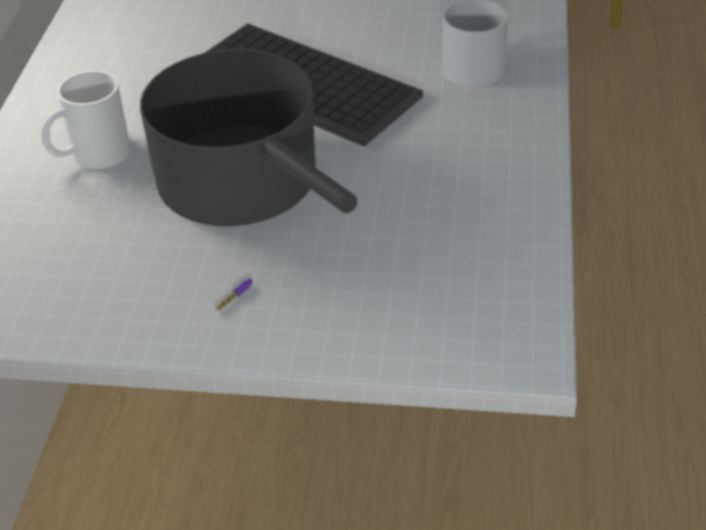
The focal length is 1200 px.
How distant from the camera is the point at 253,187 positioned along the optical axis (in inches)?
53.46

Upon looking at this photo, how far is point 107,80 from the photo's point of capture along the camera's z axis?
1.471 meters

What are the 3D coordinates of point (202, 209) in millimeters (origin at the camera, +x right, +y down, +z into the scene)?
(-173, -64, 1380)

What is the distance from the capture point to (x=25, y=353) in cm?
125.5

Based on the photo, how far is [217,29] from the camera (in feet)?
5.610

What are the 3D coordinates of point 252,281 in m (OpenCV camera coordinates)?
(-0.109, 0.018, 1.314)

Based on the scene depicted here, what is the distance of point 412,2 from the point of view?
174.4 cm

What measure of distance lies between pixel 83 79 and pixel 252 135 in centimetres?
21.9

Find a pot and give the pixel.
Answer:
(234, 115)

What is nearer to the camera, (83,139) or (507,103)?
(83,139)

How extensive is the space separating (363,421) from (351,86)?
31.83 inches

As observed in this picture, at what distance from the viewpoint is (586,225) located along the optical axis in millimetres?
2556

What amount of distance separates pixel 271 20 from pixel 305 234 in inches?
18.65

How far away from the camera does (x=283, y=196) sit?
1.391 metres

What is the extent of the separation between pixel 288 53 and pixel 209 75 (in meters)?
0.187

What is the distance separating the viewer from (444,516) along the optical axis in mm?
2028

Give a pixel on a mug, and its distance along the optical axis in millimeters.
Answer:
(92, 122), 1434 millimeters

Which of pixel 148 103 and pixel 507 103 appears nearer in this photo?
pixel 148 103

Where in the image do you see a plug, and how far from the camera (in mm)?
(235,294), 1298 mm
